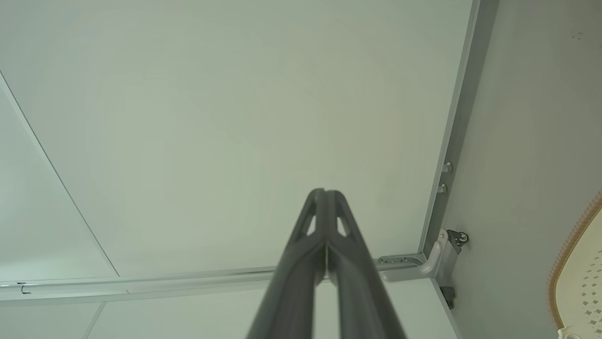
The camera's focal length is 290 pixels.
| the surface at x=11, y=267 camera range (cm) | 107 |
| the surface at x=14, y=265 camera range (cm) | 106 |
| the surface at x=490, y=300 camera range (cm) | 79 |
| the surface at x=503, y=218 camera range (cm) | 72 |
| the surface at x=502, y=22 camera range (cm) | 67 |
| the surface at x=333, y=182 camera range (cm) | 93 |
